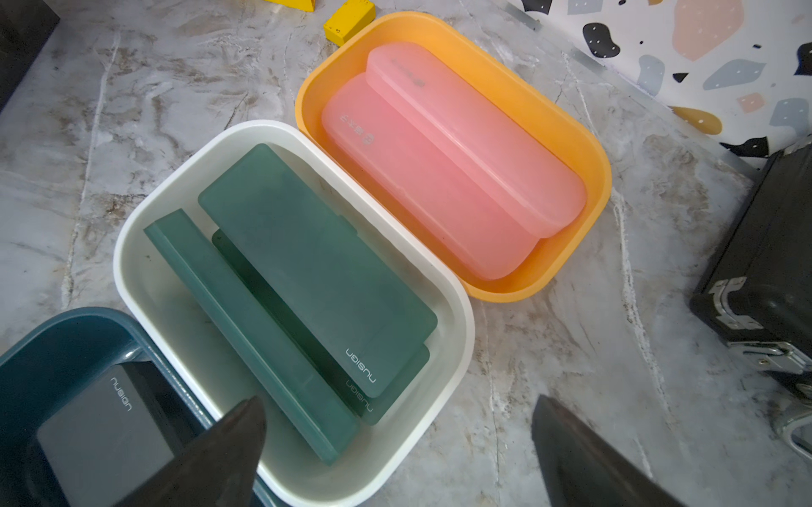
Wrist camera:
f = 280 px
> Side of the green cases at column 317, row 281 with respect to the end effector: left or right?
left
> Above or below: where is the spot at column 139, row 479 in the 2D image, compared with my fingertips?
Below.
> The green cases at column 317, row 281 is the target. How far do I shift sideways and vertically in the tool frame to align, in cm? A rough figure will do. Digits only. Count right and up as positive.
-6, -2
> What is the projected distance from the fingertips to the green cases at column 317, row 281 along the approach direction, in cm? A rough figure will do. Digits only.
11
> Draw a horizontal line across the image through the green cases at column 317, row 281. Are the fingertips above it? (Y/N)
N.
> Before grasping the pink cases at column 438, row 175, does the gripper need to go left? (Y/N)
N.
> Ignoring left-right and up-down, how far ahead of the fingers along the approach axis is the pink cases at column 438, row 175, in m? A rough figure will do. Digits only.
0.18
